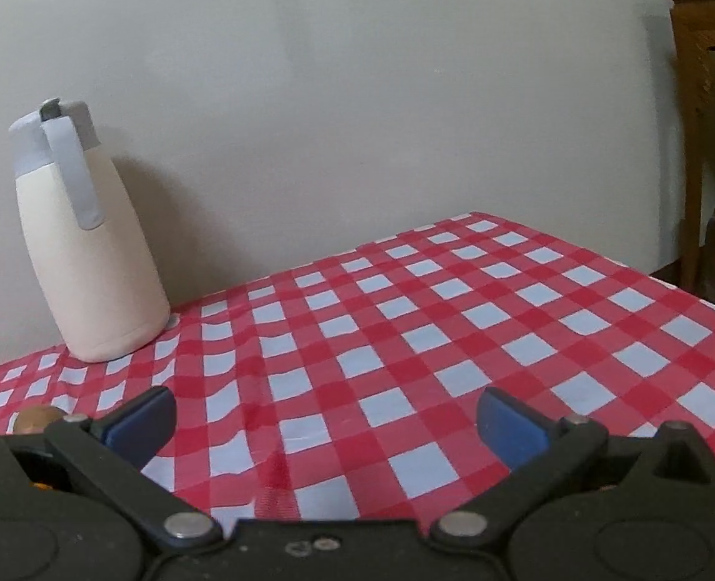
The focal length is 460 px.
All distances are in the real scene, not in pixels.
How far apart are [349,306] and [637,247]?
2.178 feet

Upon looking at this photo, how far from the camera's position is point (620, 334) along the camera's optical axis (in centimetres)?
29.6

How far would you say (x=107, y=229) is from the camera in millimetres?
388

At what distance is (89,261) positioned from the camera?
0.38m

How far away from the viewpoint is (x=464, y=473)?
226 millimetres

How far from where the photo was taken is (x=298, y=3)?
0.48 metres

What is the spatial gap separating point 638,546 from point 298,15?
582 millimetres

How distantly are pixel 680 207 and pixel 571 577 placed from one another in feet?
3.39

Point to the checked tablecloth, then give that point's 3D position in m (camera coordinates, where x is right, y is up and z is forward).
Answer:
[402,333], at (0.036, -0.034, 0.370)

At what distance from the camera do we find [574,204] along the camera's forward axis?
2.297ft

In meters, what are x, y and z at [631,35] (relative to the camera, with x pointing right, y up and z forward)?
(0.505, 0.452, 0.642)

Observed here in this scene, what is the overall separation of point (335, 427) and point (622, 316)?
227 millimetres

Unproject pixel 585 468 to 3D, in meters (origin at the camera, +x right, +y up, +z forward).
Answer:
(0.043, -0.033, 0.075)

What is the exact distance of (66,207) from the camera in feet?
1.18

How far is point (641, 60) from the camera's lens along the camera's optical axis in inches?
26.14

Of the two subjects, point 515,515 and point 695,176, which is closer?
point 515,515

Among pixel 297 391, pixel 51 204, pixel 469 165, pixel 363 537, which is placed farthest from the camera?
pixel 469 165

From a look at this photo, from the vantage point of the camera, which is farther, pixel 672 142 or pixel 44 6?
pixel 672 142
